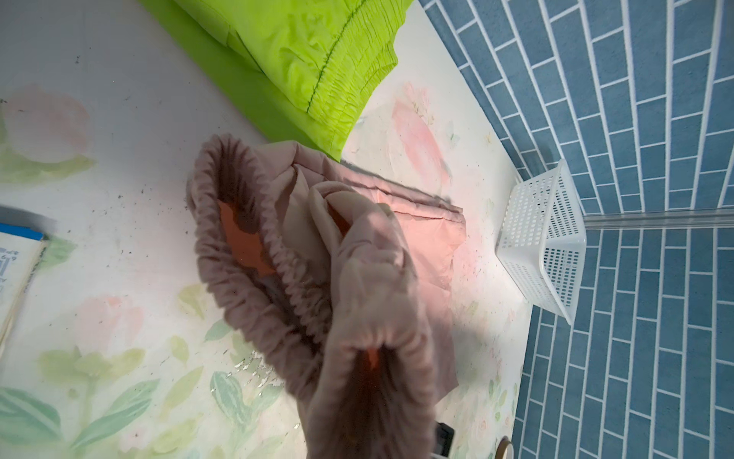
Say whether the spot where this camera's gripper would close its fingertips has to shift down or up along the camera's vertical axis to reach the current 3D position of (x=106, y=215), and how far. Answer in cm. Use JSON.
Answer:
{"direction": "up", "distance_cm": 7.4}

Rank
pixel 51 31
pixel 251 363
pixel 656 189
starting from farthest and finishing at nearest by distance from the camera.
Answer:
pixel 656 189 → pixel 251 363 → pixel 51 31

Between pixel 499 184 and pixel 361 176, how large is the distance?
45.4 centimetres

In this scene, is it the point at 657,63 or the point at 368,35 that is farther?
the point at 657,63

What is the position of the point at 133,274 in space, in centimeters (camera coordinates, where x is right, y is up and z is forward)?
(-17.5, -1.9, 19.9)

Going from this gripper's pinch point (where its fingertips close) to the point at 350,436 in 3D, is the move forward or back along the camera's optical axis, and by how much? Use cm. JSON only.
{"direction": "back", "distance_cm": 2.5}

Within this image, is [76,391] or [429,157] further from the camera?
[429,157]

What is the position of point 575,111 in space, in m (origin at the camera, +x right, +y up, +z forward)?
(0.438, 0.256, 0.518)

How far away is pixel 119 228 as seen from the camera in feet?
0.634

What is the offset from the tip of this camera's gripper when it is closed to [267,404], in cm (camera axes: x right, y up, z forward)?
(-9.5, -10.4, 17.9)

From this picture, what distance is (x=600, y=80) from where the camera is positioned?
1.482 ft

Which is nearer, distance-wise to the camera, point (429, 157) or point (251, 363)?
point (251, 363)

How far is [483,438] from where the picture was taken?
25.06 inches

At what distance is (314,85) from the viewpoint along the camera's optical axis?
0.830 ft

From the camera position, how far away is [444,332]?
1.568ft

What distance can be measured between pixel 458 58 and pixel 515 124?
0.690 feet

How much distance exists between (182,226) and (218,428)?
17.8 cm

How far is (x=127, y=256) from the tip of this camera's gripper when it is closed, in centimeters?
20.9

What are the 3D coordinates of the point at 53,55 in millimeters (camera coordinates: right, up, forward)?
(-201, 119, 170)

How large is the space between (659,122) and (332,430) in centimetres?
76.3

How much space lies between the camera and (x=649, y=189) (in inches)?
25.59

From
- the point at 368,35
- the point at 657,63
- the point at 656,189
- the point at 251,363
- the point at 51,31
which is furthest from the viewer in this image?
the point at 656,189

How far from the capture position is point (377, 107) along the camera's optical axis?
0.358 meters

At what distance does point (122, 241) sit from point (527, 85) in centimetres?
65.7

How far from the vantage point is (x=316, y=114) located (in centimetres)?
27.0

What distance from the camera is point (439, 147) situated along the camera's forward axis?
0.460 meters

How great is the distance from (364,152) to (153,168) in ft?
0.752
